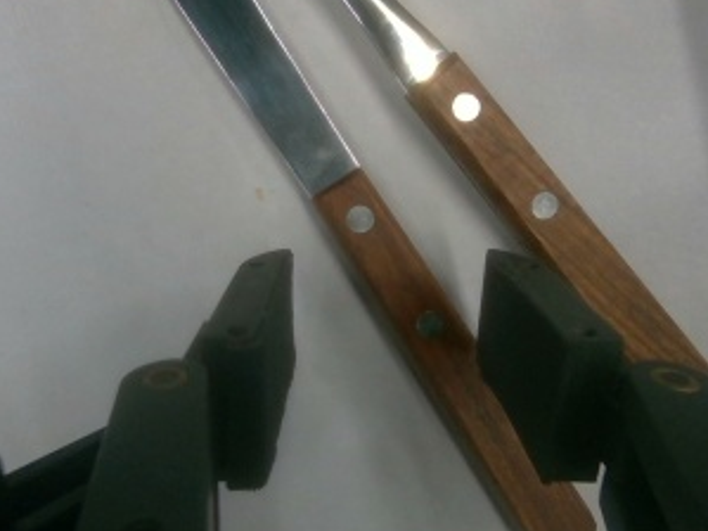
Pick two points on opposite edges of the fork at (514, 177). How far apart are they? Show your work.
Physical span ≈ 1.3 cm
Edge pixels: (490, 197), (538, 158)
Span in the image = √((538 − 490)² + (197 − 158)²) = 62 px
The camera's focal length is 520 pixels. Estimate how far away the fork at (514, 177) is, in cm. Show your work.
Depth = focal length × physical span / span in the image = 520 × 1.3 / 62 = 10.9 cm
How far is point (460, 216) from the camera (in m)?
0.123
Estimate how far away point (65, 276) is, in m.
0.120
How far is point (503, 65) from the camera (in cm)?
12.2
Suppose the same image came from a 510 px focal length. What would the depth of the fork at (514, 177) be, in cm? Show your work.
Depth = focal length × physical span / span in the image = 510 × 1.3 / 62 = 10.7 cm
